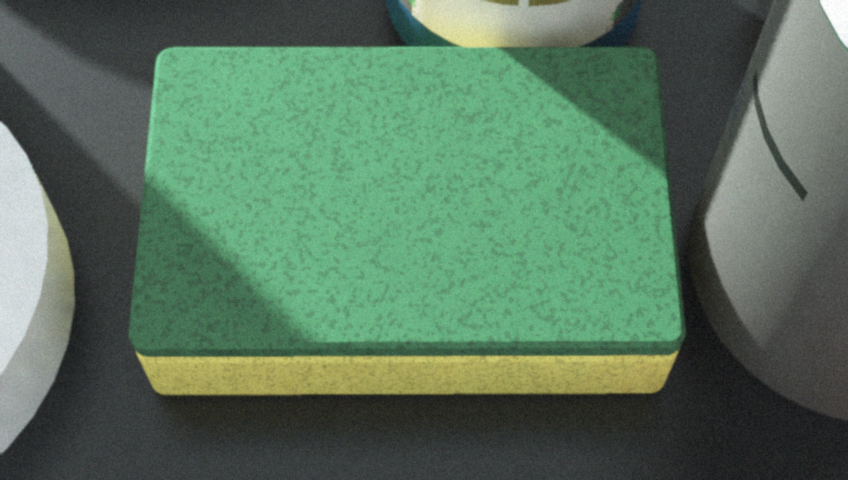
Depth of the surface at (340, 315) from the viewer? Use mm. Roughly is fine.
Answer:
263 mm.
I want to know how far the sponge @ (407, 222) is from the camera. Use mm. Roughly is fine.
Answer:
272 mm.
What is the Euclidean distance between the sponge @ (407, 222) and the surface at (340, 315)? Use mm. Roughly is fine.
Answer:
24 mm.
Tell me how far into the scene the surface at (811, 411) sits, measured from the camera. Use mm. Roughly is fine.
Answer:
283 mm.
distance camera the surface at (585, 200)
Use mm. Roughly is fine.
Answer:
274 mm.
At what distance from the camera does the surface at (373, 218) appear? Use mm. Roughly is fine.
Answer:
272 mm.
distance camera the surface at (498, 156)
Use mm. Roughly is fine.
Answer:
279 mm.
How much distance separates the camera from the surface at (21, 405)? Use mm. Roughly is fine.
Answer:
275 mm.
